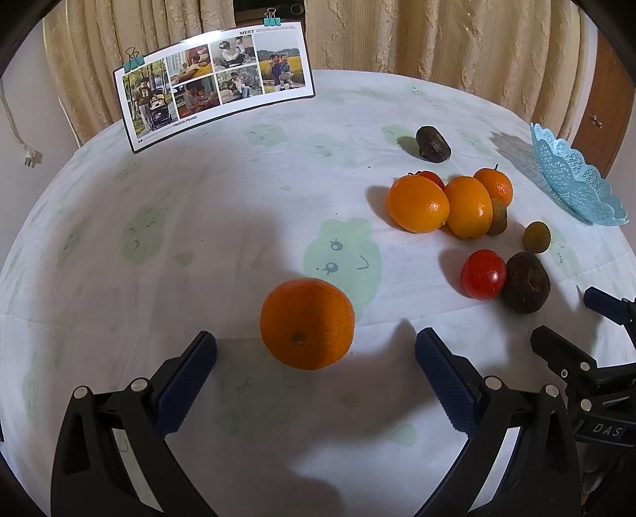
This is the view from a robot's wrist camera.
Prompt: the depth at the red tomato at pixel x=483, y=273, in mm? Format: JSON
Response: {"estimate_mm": 112}

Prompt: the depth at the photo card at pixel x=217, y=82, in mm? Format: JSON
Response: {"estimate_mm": 259}

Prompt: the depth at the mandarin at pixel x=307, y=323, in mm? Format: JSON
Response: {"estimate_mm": 86}

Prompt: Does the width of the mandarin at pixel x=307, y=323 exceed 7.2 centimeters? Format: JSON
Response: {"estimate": false}

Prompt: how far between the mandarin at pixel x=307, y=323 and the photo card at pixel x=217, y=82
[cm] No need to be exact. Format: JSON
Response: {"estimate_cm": 36}

